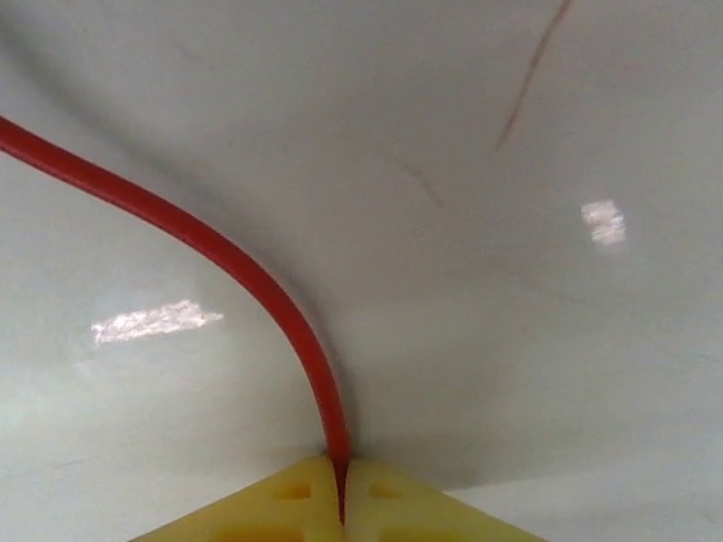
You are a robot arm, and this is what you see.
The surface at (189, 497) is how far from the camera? Close to 3.8 in.
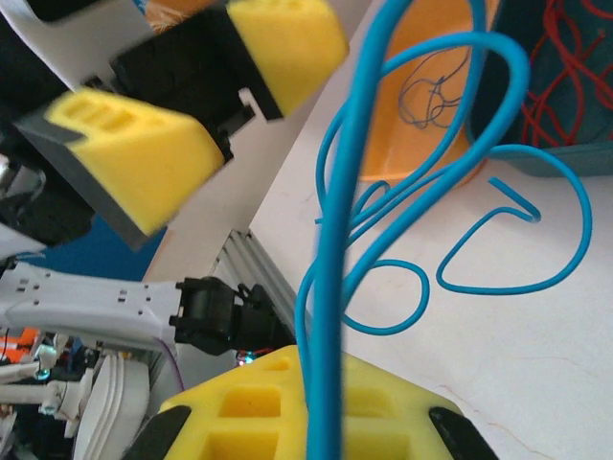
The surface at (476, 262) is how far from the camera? Close to 13.3 in.
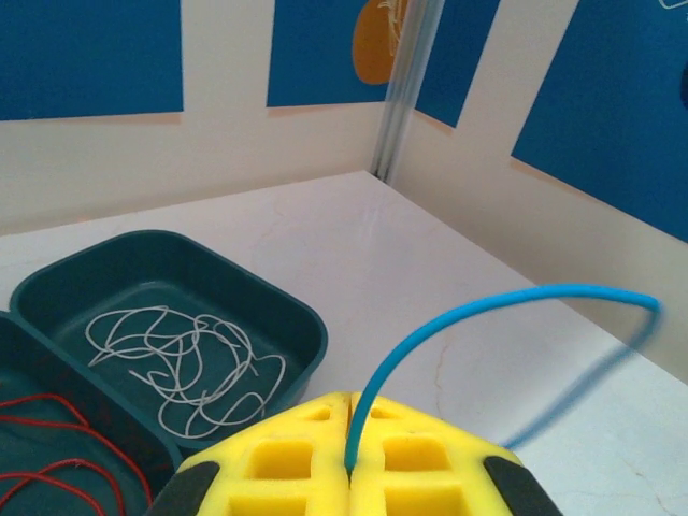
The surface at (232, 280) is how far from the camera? Close to 16.4 in.
